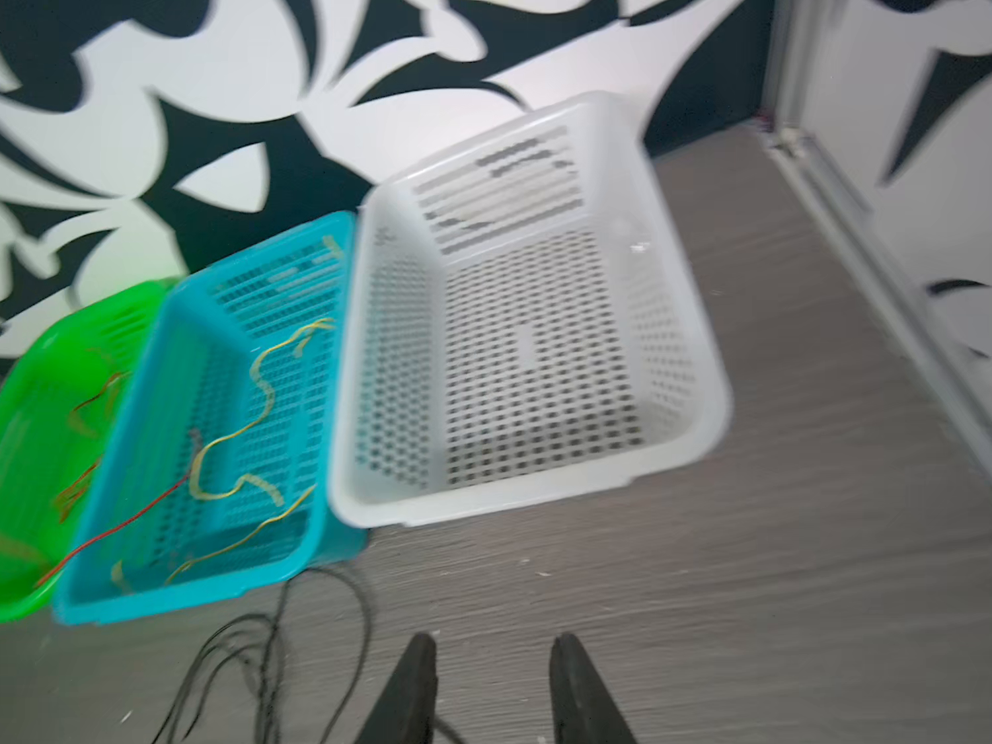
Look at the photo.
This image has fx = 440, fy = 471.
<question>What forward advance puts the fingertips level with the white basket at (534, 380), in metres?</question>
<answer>Ignoring sideways offset, the white basket at (534, 380) is ahead of the fingertips along the approach axis by 0.315 metres.</answer>
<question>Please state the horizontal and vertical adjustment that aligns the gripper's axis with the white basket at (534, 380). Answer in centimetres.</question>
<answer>The alignment correction needed for the white basket at (534, 380) in the gripper's own frame is 2.8 centimetres right and 8.2 centimetres down.</answer>
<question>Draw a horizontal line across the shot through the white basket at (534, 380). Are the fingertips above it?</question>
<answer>No.</answer>
